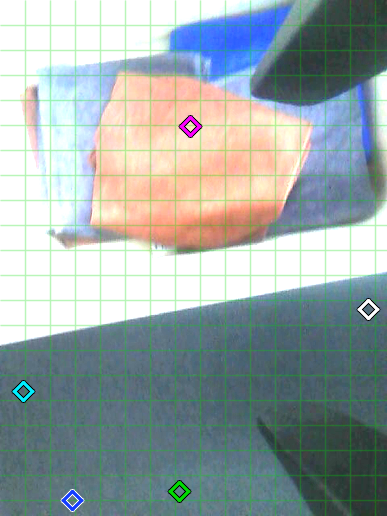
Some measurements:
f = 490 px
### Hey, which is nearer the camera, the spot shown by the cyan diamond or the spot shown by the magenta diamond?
the spot shown by the magenta diamond

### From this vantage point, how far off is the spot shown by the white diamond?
41.6 centimetres

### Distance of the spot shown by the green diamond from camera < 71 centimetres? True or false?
true

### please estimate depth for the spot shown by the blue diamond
45.0 centimetres

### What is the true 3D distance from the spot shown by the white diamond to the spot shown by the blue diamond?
31.5 centimetres

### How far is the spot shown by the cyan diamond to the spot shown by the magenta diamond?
28.5 centimetres

